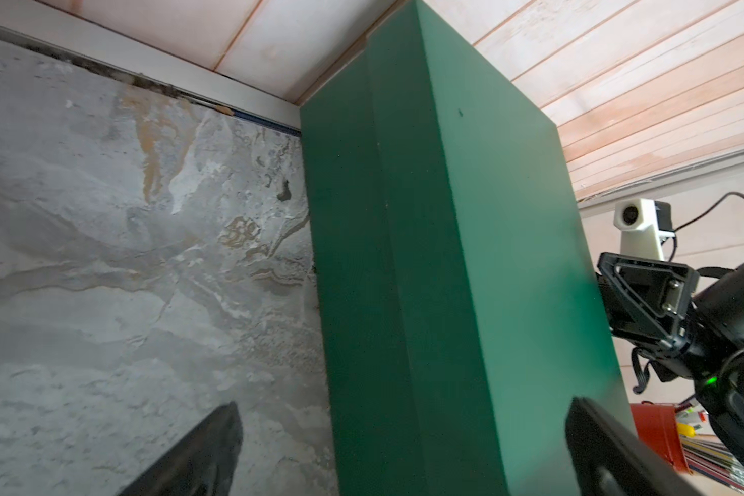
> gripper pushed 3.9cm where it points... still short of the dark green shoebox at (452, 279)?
yep
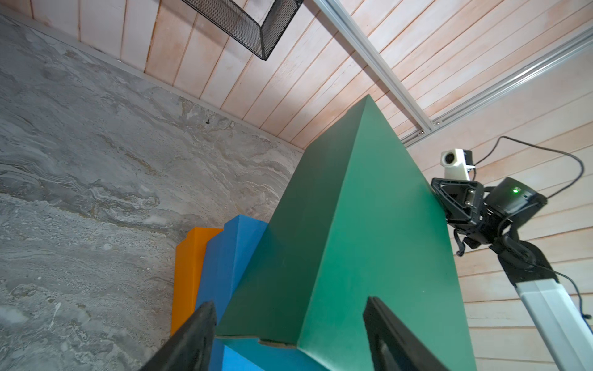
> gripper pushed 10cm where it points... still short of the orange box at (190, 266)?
yep
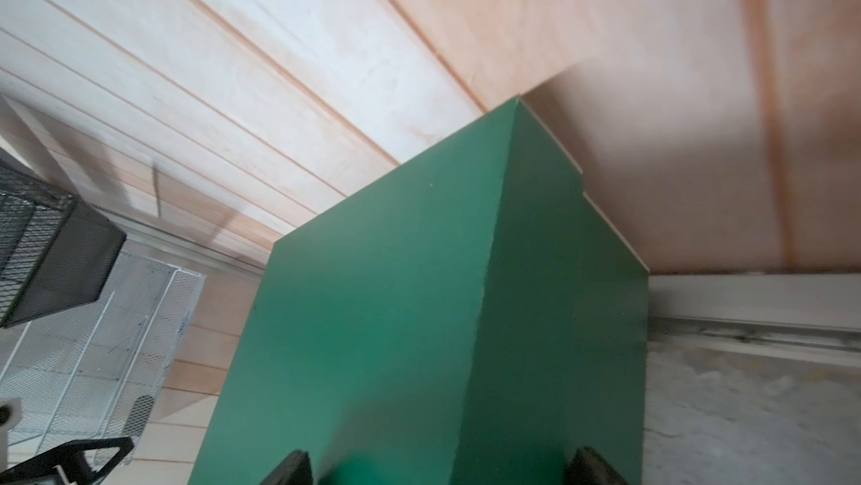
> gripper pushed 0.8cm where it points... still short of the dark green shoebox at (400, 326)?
yep
